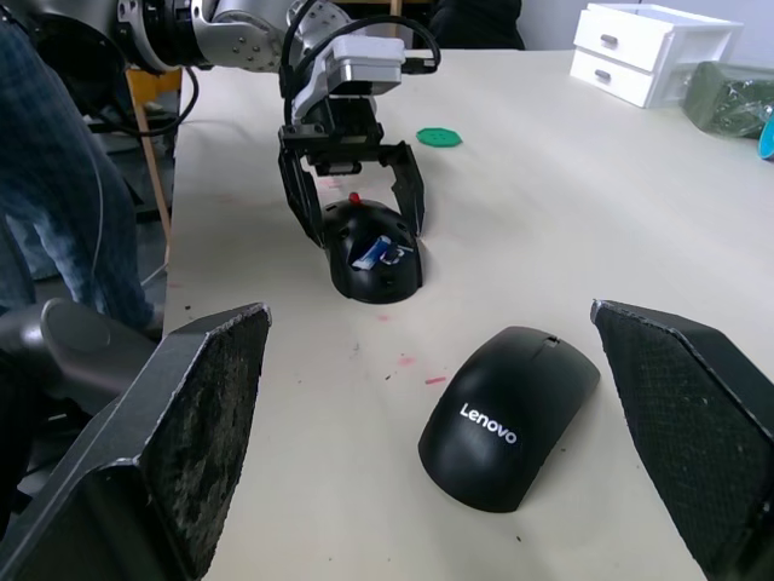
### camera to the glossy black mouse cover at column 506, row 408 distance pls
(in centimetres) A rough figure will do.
20 cm

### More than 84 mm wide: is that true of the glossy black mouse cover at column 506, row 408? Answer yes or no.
No

